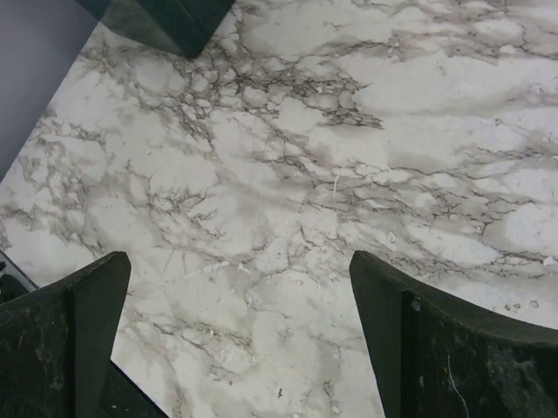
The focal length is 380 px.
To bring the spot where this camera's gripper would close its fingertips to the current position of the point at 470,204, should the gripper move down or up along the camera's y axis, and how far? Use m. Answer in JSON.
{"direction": "up", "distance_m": 0.024}

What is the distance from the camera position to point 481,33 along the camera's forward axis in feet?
1.301

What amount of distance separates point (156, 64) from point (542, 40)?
477 mm

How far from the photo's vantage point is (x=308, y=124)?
0.436 meters

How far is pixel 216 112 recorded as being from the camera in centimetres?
48.9

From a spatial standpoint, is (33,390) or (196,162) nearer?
(33,390)

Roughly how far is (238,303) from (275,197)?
0.122 meters

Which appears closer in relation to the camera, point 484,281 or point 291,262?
point 484,281

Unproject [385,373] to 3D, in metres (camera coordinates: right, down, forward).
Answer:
(0.032, 0.049, 0.114)

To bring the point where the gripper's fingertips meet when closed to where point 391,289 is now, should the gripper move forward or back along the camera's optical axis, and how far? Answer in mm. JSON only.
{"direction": "back", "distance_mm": 40}

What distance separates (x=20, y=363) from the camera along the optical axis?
0.076 metres

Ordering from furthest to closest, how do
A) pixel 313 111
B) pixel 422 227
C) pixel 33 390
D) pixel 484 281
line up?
1. pixel 313 111
2. pixel 422 227
3. pixel 484 281
4. pixel 33 390

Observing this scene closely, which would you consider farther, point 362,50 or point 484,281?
point 362,50

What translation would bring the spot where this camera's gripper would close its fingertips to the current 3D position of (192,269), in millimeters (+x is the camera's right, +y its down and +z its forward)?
(-84, 51, 284)

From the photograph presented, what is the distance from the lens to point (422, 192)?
37.0 centimetres

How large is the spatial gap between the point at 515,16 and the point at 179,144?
1.304ft

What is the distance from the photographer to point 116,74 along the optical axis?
58.5 centimetres

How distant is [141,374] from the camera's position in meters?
0.416

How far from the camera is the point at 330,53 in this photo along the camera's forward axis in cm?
45.4

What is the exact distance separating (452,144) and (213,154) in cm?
26.8

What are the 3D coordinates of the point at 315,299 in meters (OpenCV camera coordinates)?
(0.035, 0.089, 0.375)

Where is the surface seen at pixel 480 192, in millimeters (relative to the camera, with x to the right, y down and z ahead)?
(182, -15, 352)

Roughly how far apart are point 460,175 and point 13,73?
2.255ft

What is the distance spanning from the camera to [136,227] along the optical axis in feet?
1.572

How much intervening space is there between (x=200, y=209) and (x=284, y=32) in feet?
0.828

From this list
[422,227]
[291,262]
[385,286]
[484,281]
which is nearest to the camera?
[385,286]

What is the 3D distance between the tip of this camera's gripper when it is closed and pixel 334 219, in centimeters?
25.4
